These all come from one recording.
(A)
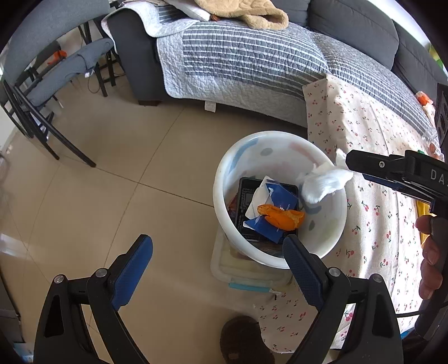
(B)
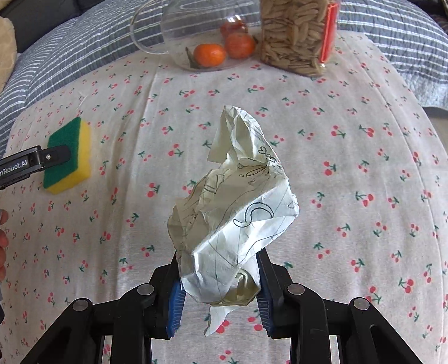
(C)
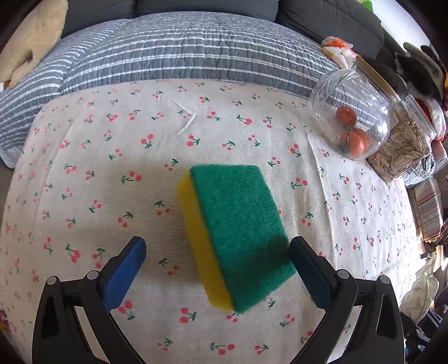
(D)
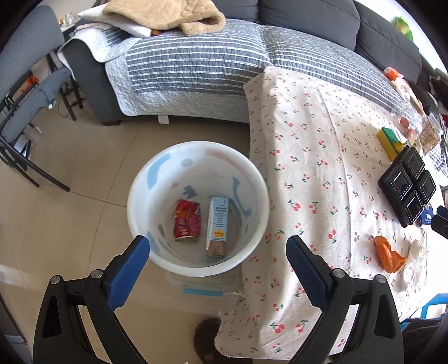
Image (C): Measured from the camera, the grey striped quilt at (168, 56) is 7 in away.
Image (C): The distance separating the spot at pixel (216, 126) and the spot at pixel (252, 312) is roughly 7 in.
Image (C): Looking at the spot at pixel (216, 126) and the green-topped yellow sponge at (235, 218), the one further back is the spot at pixel (216, 126).
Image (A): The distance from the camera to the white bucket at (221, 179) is 7 in.
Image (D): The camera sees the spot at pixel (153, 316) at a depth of 14 in.
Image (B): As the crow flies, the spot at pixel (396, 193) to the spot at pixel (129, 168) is 10 in.
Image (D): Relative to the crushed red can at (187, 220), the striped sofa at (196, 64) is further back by 2 in.
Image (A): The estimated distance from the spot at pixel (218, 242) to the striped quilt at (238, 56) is 19 in.
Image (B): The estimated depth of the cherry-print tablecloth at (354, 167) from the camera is 6 in.
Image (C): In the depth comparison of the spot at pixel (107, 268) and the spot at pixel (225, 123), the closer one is the spot at pixel (107, 268).
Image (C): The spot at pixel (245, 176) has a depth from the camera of 4 in.
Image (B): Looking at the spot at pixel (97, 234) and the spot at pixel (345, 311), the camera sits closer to the spot at pixel (345, 311).
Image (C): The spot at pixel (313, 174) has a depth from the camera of 6 in.
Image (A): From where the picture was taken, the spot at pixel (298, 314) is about 8 in away.
